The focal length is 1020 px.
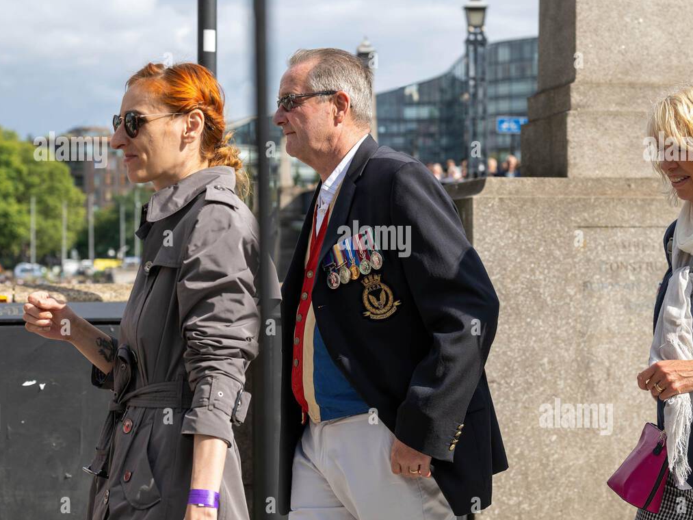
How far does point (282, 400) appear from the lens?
2.86 m

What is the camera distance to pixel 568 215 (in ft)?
16.1

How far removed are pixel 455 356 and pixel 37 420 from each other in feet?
8.43

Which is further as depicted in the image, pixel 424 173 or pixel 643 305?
pixel 643 305

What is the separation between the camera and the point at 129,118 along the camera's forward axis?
2.63 metres

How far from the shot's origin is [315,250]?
283 centimetres

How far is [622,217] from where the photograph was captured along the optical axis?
4.94 meters

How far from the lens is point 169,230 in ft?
8.41

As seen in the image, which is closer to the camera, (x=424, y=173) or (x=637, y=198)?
(x=424, y=173)

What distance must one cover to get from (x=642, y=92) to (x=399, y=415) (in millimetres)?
3531

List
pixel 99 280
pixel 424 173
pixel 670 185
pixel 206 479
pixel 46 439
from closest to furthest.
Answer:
pixel 206 479, pixel 424 173, pixel 670 185, pixel 46 439, pixel 99 280

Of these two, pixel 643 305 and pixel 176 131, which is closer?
pixel 176 131

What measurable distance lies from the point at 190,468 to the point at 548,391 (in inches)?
111

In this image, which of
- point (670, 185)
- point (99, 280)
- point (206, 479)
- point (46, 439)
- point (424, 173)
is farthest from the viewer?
point (99, 280)

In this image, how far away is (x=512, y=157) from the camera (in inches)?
627

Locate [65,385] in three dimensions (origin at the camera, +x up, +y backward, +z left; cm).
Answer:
(-54, -445, 121)

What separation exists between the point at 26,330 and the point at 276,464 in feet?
4.15

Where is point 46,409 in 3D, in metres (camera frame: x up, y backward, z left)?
(-0.65, -4.44, 1.30)

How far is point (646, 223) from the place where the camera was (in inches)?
195

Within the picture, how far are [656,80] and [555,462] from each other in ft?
7.15

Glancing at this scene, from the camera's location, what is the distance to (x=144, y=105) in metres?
2.63

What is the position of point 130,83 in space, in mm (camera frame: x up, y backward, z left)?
(463, -2703, 566)

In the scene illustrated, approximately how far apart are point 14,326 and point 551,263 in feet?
8.07
